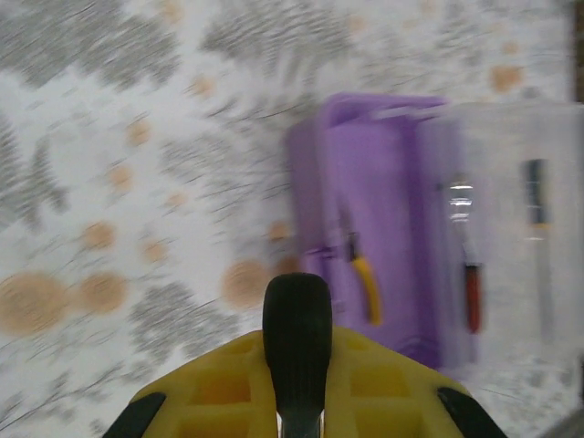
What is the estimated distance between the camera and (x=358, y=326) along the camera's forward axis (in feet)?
1.162

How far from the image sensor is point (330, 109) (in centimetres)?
25.3

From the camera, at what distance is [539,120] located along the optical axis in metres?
0.539

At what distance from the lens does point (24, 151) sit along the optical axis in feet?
0.729

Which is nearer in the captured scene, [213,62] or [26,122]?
[26,122]

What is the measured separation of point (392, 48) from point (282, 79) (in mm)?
149

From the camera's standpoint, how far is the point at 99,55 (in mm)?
243

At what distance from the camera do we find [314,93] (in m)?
0.332

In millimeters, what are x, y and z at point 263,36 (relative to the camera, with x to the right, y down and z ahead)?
(-28, -158, 305)

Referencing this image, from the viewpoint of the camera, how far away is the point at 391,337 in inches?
14.93

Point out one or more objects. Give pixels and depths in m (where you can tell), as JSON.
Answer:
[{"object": "wrench", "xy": [465, 251], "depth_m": 0.306}, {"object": "clear lid", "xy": [511, 155]}]

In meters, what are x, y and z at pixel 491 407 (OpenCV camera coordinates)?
(0.266, 0.254, 0.476)

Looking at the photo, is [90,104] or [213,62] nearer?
[90,104]

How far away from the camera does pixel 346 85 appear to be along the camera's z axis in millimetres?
351

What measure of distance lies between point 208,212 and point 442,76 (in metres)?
0.329

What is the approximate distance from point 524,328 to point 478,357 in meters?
0.244

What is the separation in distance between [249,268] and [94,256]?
4.56 inches

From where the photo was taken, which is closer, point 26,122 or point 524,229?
point 26,122
